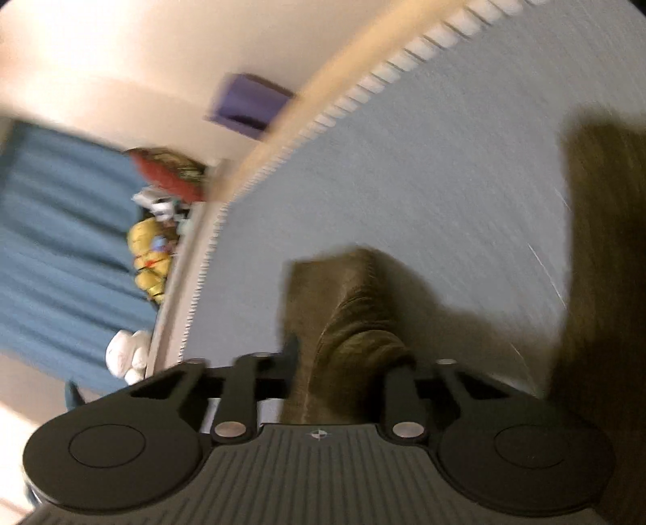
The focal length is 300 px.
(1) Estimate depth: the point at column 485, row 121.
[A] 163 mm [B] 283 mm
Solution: [A]
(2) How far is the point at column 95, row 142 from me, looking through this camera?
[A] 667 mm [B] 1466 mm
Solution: [B]
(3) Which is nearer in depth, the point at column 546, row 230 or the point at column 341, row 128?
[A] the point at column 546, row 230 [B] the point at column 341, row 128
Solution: [A]
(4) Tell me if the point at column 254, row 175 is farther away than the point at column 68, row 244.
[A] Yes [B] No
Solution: [B]
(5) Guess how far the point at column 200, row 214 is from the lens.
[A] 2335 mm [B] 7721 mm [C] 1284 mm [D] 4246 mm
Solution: [C]
